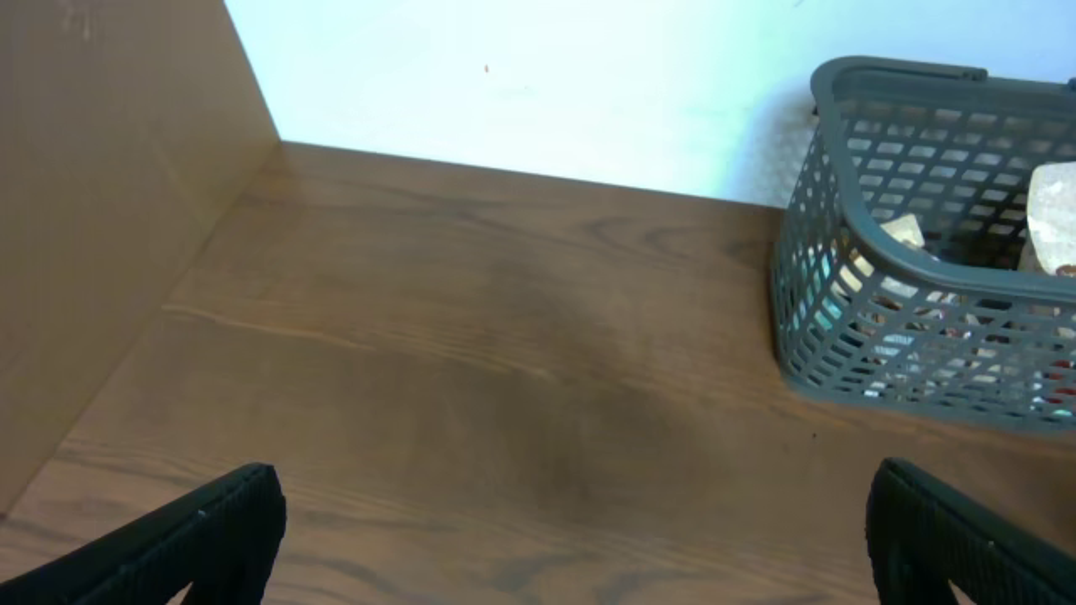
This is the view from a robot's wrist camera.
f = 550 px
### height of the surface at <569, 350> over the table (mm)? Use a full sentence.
The surface at <569, 350> is 0 millimeters above the table.

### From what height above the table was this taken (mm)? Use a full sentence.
The lens's height over the table is 565 millimeters.

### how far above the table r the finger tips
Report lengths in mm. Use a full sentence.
The fingertips are 469 millimeters off the table.

